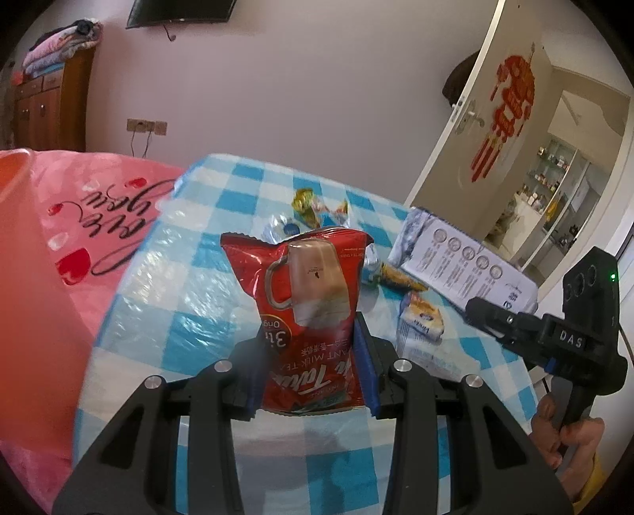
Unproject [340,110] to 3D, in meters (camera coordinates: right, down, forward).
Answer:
(0.159, -0.853, 1.209)

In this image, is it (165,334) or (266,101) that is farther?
(266,101)

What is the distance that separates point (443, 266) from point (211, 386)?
0.18 m

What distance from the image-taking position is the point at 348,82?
1.09m

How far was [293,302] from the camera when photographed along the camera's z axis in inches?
3.94

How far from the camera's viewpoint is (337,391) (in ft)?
0.36

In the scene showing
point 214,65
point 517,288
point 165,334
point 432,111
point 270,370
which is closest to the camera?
point 270,370

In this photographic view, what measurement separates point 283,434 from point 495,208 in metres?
1.98

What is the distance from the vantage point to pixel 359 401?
4.47 inches

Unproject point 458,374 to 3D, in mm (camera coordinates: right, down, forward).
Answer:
(159, 126, 209)

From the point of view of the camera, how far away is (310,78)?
1073 millimetres

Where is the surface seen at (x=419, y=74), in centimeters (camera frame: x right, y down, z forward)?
(62.6, -108.5, 101.8)

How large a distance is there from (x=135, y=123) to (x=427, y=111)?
189.0 centimetres

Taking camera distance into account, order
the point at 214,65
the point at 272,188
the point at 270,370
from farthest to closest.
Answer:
1. the point at 214,65
2. the point at 272,188
3. the point at 270,370

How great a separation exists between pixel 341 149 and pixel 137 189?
1.21 metres

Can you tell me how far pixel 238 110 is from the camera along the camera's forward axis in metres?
1.18

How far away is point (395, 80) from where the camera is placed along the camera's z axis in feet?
3.50

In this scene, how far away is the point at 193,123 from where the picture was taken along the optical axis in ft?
3.90

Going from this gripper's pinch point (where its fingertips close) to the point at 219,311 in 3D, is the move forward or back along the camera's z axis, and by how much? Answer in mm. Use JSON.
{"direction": "forward", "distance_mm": 72}

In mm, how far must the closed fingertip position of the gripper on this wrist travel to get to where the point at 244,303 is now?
110

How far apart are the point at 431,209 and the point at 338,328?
4.403ft

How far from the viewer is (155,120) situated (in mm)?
1131

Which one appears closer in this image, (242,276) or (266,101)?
(242,276)

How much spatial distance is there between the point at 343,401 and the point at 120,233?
17.57 inches

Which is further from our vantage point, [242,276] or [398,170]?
[398,170]

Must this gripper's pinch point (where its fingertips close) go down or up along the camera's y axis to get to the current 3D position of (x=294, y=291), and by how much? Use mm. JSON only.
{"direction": "up", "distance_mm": 21}

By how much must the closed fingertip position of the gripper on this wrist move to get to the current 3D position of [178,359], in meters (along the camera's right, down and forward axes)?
(-0.104, 0.044, 0.026)
